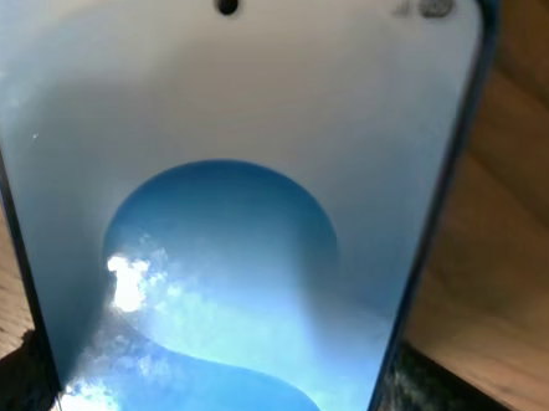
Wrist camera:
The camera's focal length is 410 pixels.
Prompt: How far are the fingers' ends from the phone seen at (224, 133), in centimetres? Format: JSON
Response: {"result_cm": 5.6}

